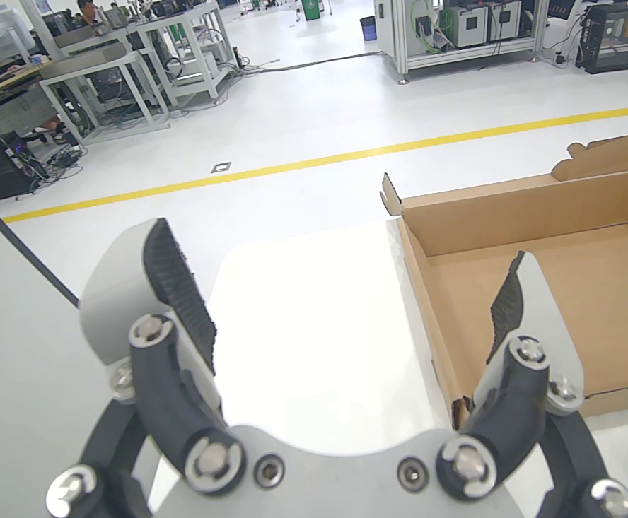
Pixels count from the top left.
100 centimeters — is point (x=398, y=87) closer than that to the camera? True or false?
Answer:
false
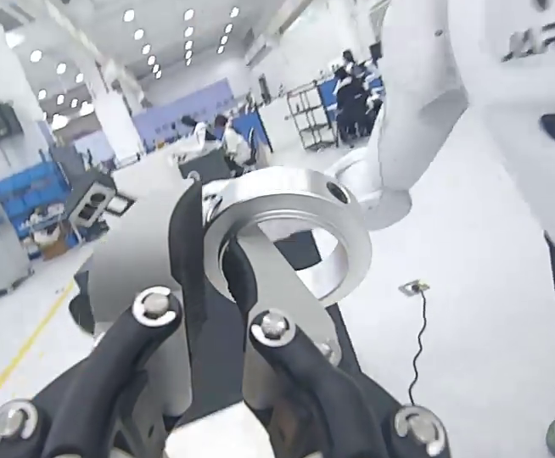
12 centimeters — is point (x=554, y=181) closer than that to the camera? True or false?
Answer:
false
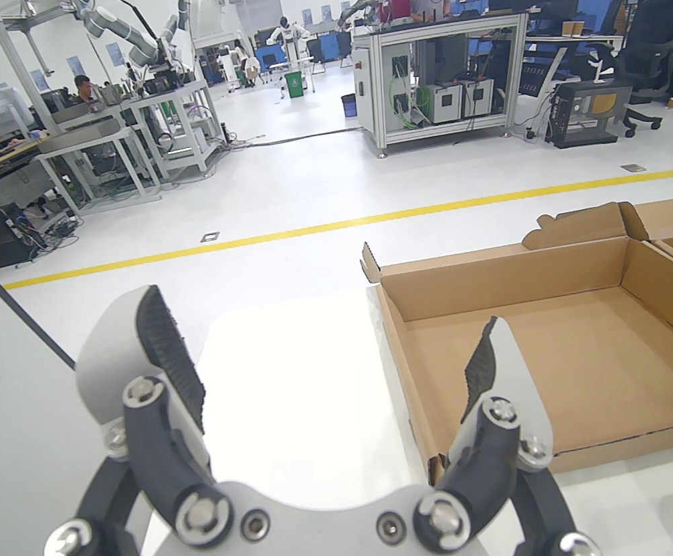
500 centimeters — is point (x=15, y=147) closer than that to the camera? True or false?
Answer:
true
